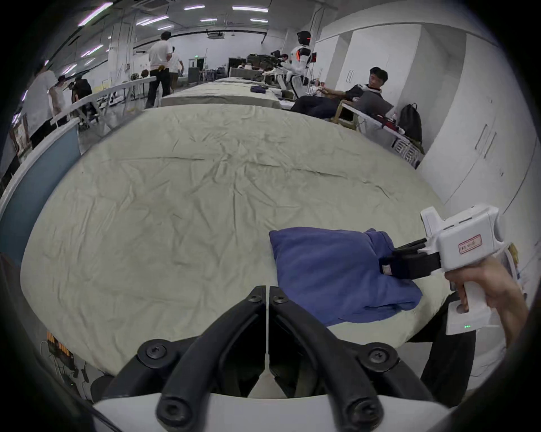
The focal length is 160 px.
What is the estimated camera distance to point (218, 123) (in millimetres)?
549

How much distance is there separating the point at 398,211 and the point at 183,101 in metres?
1.66

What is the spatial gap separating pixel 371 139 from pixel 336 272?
1243 millimetres

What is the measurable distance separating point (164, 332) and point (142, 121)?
84.1 centimetres

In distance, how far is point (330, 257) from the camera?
196 mm

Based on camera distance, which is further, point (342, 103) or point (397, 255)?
point (342, 103)

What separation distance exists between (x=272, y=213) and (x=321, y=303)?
7.15 inches

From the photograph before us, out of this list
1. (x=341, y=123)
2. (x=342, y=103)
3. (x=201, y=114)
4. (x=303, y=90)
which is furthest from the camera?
(x=303, y=90)

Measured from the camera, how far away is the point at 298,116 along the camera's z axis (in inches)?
32.44

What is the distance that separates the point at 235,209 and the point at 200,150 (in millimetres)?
243

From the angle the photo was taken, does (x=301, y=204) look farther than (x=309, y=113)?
No

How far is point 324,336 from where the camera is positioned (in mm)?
53

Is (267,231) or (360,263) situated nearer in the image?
(360,263)

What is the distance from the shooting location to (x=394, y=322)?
0.19m

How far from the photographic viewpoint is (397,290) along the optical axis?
0.619 feet

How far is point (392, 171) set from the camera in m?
0.62

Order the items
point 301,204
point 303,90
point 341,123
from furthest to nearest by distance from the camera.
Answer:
point 303,90, point 341,123, point 301,204

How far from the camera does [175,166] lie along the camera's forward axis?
333mm

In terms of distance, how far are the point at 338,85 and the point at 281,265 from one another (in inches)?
143.38

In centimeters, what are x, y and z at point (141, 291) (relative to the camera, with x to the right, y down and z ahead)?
(-18.1, 10.5, 16.0)

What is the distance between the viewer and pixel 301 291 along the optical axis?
0.577ft

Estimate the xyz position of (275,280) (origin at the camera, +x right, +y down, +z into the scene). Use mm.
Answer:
(7, 92, 220)

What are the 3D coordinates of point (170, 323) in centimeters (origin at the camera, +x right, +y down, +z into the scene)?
(-12.7, 13.6, 14.8)
